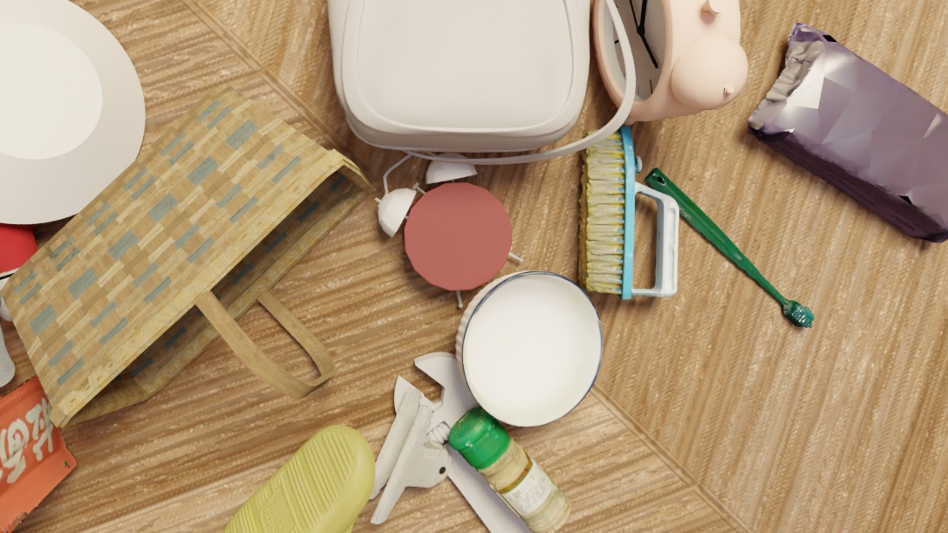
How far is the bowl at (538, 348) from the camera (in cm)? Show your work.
Opposite edges: (528, 271), (528, 427)
Real size parallel to the image plane ≈ 12.2 cm
Size in the image = 427 - 271 = 156 px
Focal length ≈ 800 px
Distance = focal length × real size / size in the image = 800 × 12.2 / 156 = 62.6 cm
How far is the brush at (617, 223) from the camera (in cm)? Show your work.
Opposite edges: (628, 126), (624, 300)
Real size parallel to the image plane ≈ 13.8 cm
Size in the image = √((628 - 624)² + (300 - 126)²) = 174 px
Distance = focal length × real size / size in the image = 800 × 13.8 / 174 = 63.4 cm
